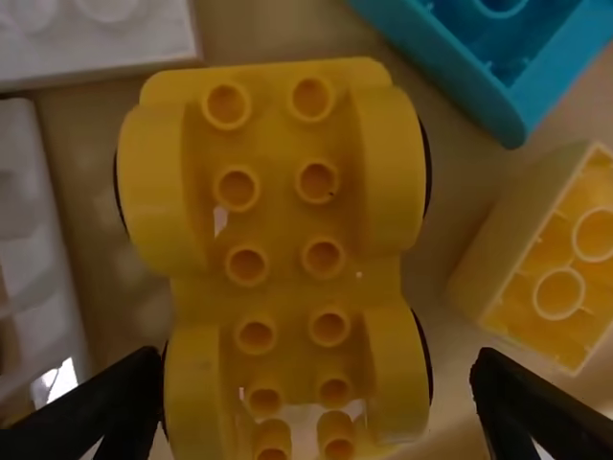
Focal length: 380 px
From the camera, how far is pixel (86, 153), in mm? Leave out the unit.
94
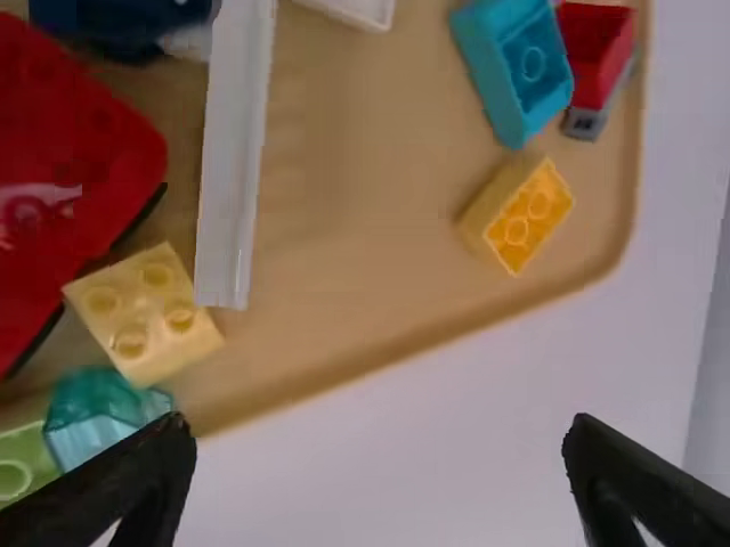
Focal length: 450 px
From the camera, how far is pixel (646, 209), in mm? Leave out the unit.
282
